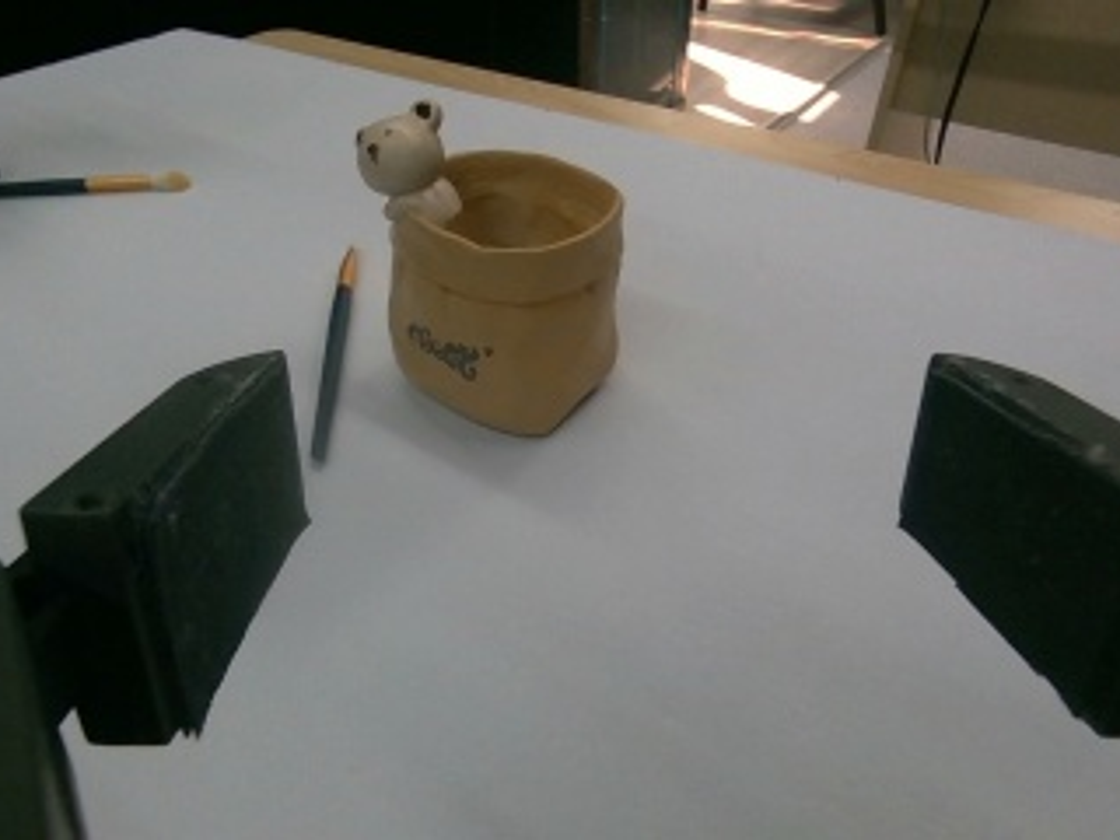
Input: In this picture, how far from the camera is the cup? Roughly is fine.
Output: 24 cm
Input: Would a 5.6 cm slot accommodate the cup widthwise? Write 1 for yes and 0 for no.
Output: 0
